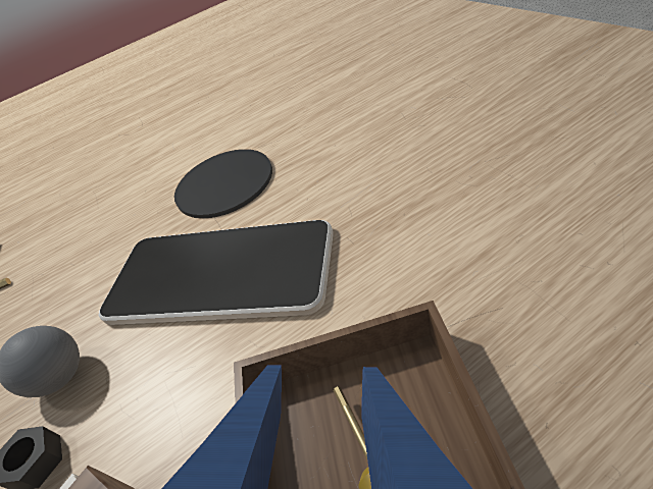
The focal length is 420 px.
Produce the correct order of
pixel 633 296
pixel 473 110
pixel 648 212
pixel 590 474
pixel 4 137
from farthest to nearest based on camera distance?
pixel 4 137
pixel 473 110
pixel 648 212
pixel 633 296
pixel 590 474

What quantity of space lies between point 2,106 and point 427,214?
27.84 inches

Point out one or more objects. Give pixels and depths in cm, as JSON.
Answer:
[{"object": "ball", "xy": [38, 361], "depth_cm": 22.6}, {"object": "coaster", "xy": [223, 183], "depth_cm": 35.2}, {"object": "phone", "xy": [223, 275], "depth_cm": 27.2}, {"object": "tray", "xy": [412, 372], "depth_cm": 20.3}, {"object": "nut", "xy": [37, 464], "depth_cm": 20.8}]

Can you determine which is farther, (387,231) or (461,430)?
(387,231)

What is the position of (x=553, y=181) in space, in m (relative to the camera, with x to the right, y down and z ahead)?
(0.145, -0.040, 0.271)

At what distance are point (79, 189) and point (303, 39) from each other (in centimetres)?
32.8

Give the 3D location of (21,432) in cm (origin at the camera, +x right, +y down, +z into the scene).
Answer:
(-15.8, 9.8, 22.0)

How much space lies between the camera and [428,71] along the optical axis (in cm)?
40.9

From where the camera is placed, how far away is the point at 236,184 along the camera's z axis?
1.138ft

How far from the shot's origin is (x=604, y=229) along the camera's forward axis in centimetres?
23.7

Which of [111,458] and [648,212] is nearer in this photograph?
[111,458]

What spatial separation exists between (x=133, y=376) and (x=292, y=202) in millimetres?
158

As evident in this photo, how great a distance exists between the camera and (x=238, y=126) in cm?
42.4

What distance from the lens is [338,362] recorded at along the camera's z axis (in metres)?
0.215

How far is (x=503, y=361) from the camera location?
0.200m

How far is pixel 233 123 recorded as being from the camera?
0.431m

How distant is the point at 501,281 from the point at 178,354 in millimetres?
188

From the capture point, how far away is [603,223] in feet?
0.787
